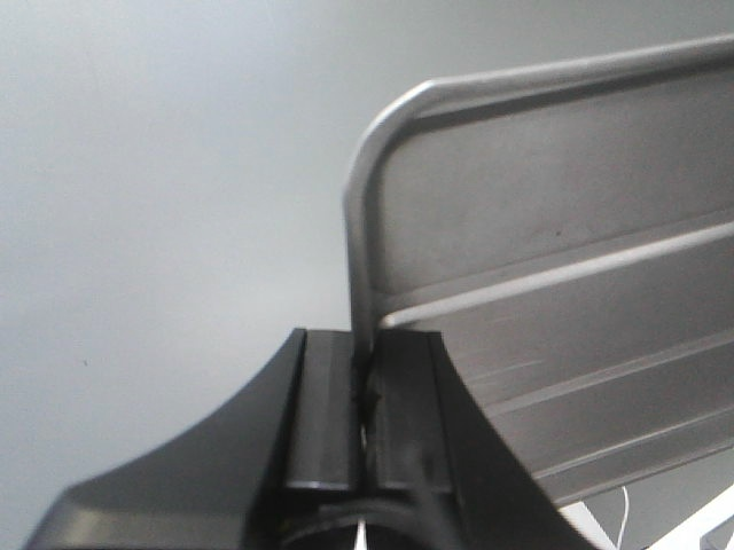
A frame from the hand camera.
How far does the tray near (551, 298) lie from the point of view of this shot (m)? Tell me briefly.
=> I'd estimate 0.151 m.
which one is more distant the spot at pixel (646, 224) or the spot at pixel (182, 479)
Tell me briefly.
=> The spot at pixel (646, 224), I'd say.
How far away does the spot at pixel (354, 234) sit from the point where this was shot (m)? Tell me briefly.
=> That's 0.118 m.
Depth to the spot at pixel (561, 193), please. Measure in m. Tell me briefly.
=> 0.134 m, roughly.
Is distance camera to the spot at pixel (640, 276) smaller than 0.07 m? Return a boolean.
=> False
